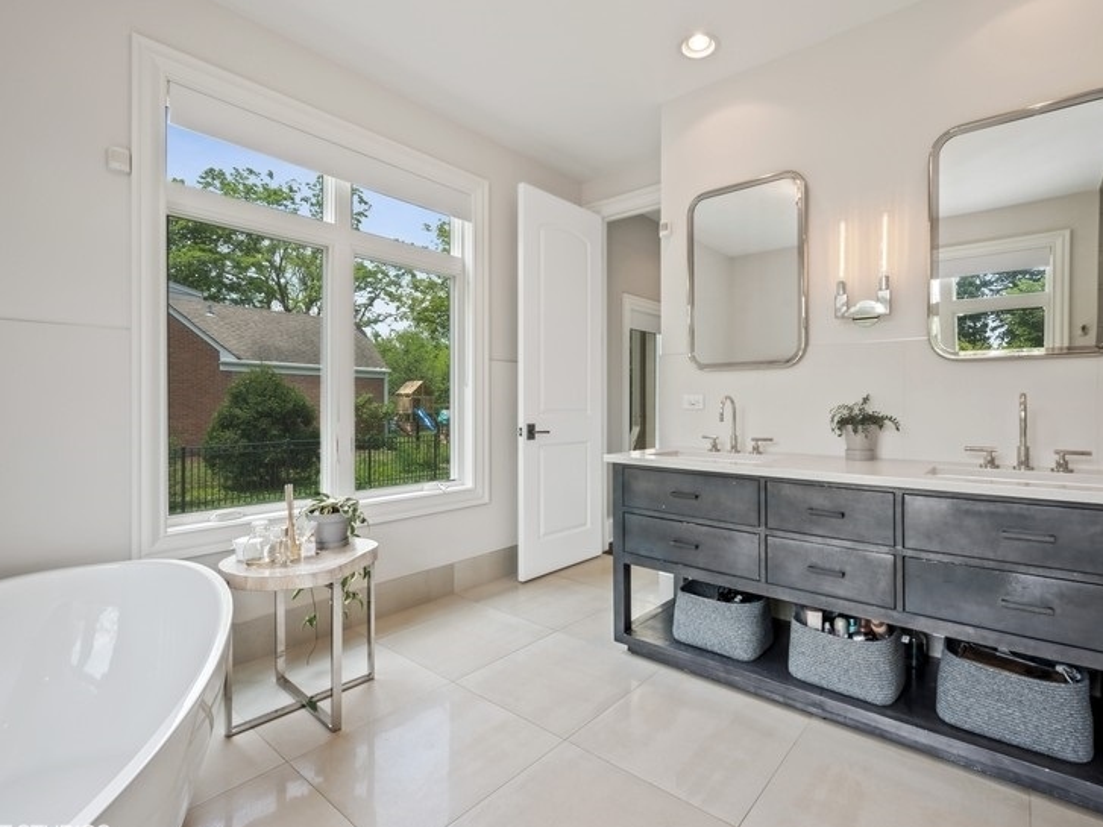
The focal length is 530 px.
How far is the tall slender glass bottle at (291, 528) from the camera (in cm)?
188.5
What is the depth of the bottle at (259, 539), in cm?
182.0
